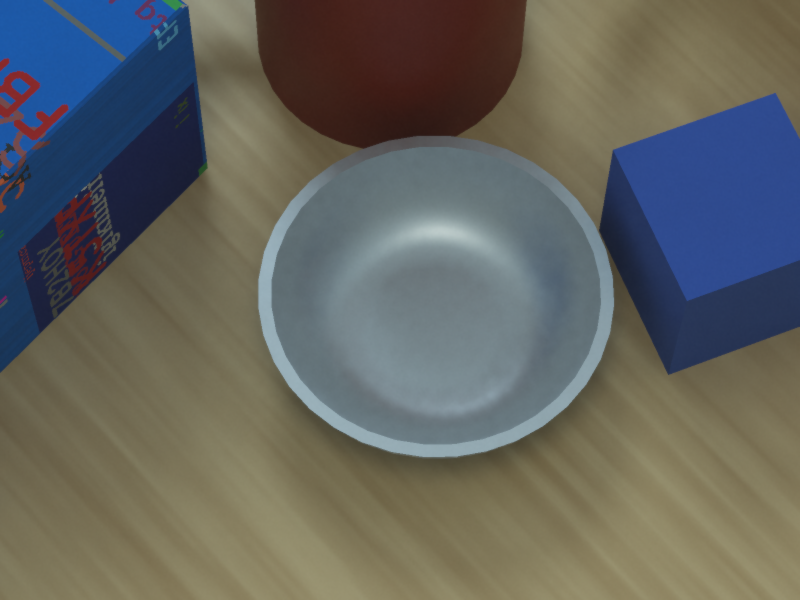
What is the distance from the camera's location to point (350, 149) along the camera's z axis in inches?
25.40

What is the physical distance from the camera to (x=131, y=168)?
1.983 ft

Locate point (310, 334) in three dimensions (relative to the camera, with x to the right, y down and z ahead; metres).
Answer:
(-0.021, 0.008, 0.614)

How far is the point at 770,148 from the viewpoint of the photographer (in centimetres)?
60.0

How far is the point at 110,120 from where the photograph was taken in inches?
22.79

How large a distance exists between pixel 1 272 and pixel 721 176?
0.163 m

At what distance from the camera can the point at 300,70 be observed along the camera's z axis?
0.625 m

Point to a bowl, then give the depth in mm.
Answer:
[435,296], 624 mm

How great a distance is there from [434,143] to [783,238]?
0.284 ft

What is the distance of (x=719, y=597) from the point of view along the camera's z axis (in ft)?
1.958

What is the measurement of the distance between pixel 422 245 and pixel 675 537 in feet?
0.304

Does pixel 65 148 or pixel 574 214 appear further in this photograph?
pixel 574 214

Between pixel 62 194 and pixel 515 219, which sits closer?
pixel 62 194

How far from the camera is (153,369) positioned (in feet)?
2.033

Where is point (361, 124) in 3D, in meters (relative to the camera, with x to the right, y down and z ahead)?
(-0.009, -0.042, 0.635)

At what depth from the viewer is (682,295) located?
0.585 metres

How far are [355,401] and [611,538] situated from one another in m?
0.067
